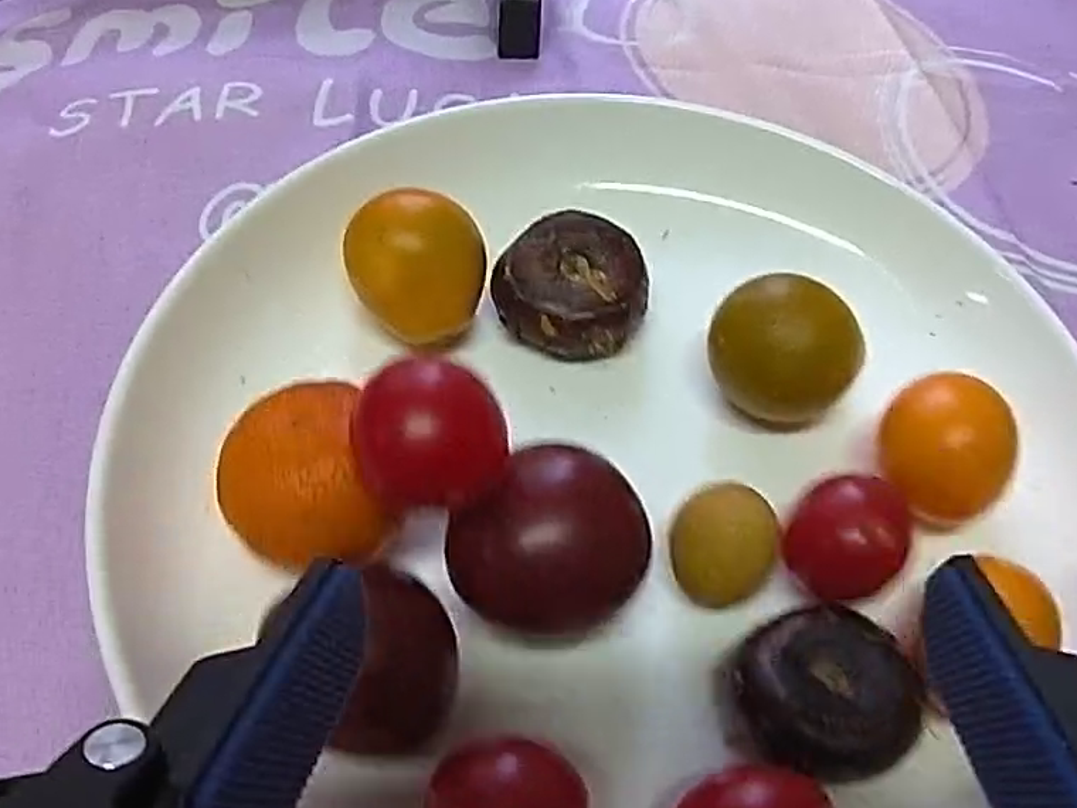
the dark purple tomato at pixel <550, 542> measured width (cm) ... 4.1
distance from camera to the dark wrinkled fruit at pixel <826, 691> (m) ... 0.165
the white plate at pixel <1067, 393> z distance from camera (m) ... 0.229
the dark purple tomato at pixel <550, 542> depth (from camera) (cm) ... 16.8
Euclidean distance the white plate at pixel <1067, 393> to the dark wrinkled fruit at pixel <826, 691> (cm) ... 12.0
